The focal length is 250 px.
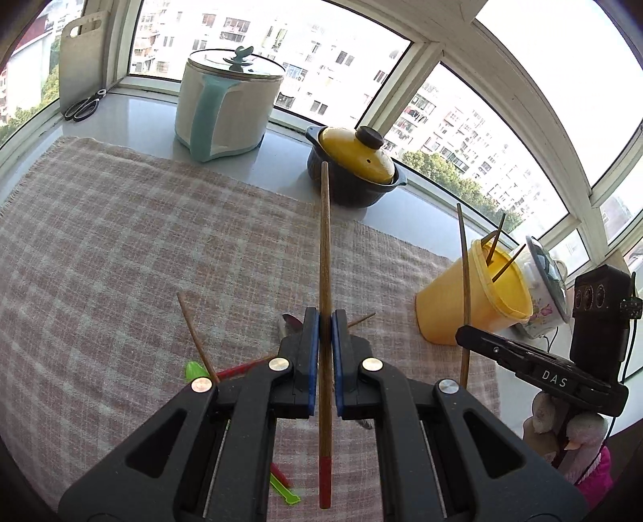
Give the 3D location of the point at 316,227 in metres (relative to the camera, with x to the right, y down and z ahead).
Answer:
(-0.008, -0.037, 0.360)

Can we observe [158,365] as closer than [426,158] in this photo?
Yes

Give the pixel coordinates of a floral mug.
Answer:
(542, 289)

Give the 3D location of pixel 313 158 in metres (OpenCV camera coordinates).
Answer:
(-0.016, -0.157, 0.390)

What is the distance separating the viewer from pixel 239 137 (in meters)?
0.342

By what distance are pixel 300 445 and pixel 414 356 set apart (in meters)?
0.195

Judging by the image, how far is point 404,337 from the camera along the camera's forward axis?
1.039 feet

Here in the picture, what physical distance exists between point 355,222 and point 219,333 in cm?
27.2

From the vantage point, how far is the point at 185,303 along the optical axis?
0.724 ft

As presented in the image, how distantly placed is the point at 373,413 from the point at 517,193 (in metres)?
0.866

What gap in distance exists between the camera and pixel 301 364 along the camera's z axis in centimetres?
7.9

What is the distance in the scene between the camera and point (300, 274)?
0.994 feet

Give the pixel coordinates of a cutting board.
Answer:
(82, 52)

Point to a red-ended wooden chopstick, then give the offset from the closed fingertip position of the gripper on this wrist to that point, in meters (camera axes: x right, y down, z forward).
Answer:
(324, 257), offset (0.002, -0.033, 0.011)

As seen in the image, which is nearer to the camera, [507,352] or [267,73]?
[507,352]

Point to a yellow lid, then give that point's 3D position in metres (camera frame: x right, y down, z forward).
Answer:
[356,164], at (0.050, -0.133, 0.354)

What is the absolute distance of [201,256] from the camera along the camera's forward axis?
256mm

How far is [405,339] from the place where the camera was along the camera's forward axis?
0.315 m

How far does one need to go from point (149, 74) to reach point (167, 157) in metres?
0.360

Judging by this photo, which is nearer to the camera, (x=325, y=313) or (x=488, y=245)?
(x=325, y=313)

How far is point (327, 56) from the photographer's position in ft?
1.290
